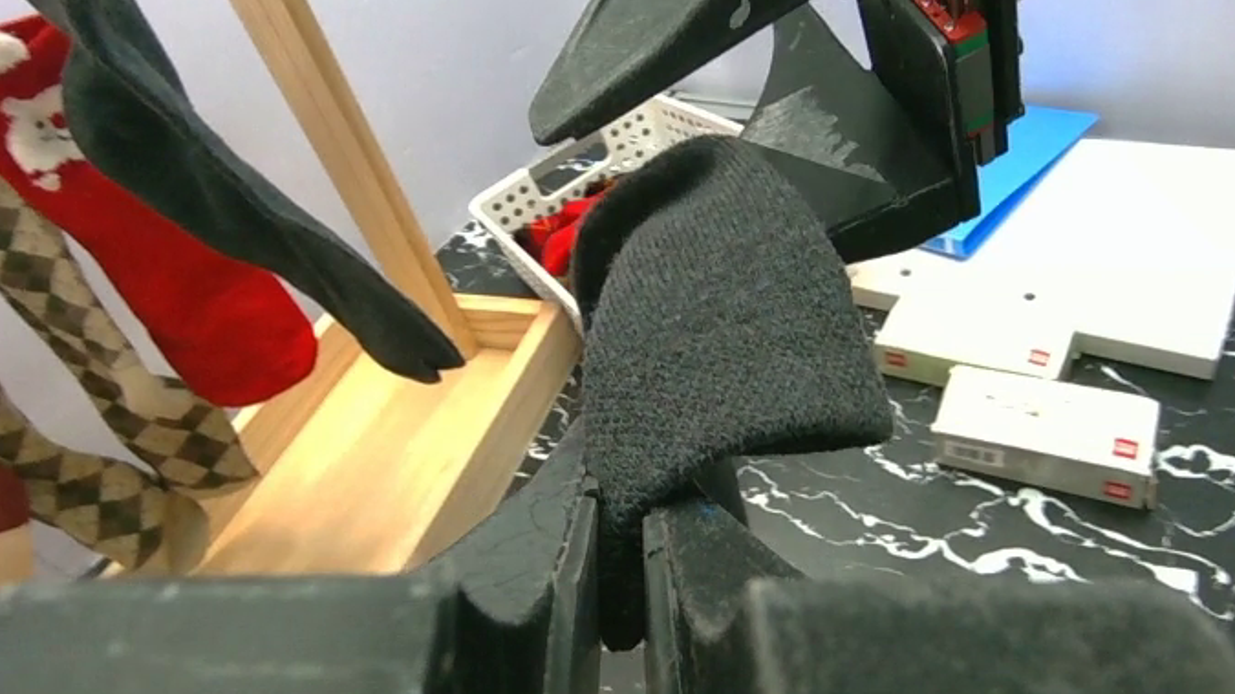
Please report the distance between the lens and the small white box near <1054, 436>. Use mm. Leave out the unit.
439

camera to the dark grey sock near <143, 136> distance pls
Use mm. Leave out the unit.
297

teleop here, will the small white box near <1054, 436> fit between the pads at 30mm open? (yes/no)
no

